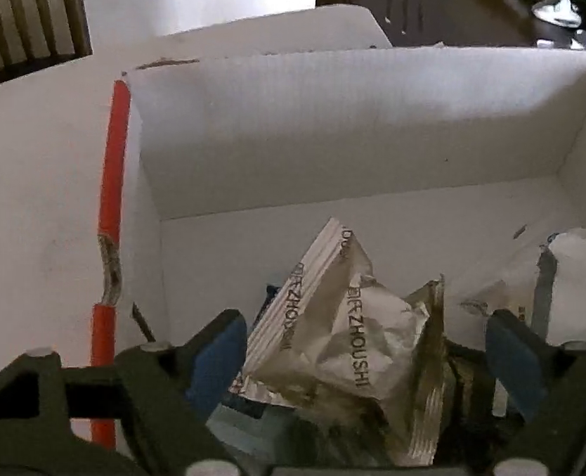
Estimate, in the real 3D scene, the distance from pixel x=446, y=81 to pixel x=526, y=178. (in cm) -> 12.0 centimeters or so.
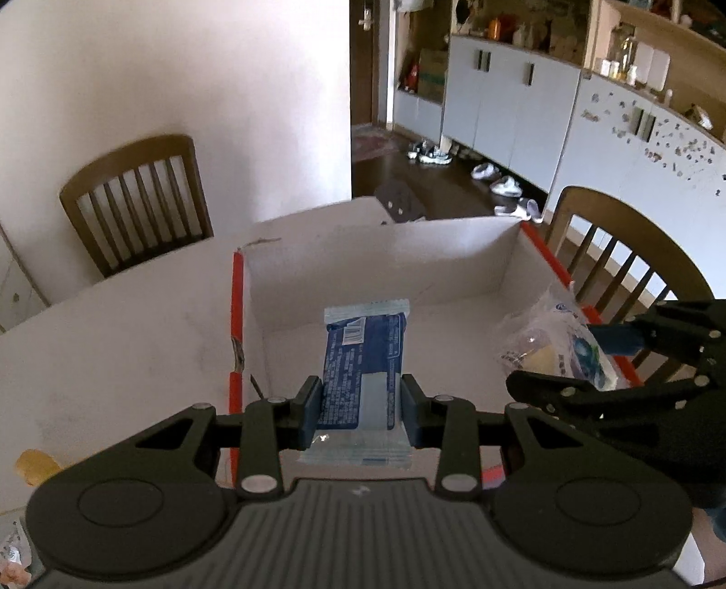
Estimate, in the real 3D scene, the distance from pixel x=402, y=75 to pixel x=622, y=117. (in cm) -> 191.7 centimeters or so.
